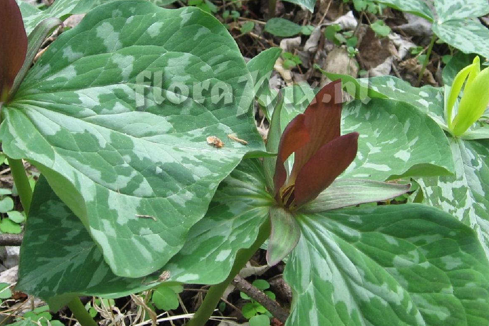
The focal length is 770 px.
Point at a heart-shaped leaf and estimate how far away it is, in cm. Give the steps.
Pixel: (134, 124)
Opposite edges: (111, 268), (156, 6)
Size in pixels = sqrt((156 - 111)^2 + (268 - 6)^2) = 266 px
True size ≈ 10.6 cm
Distance = focal length * true size / size in pixels = 770 * 10.6 / 266 = 30.7 cm
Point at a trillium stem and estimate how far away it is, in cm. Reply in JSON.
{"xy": [25, 203], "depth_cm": 33.5}
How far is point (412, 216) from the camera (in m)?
0.30
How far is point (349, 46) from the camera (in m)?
0.55
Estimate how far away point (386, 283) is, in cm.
29.5
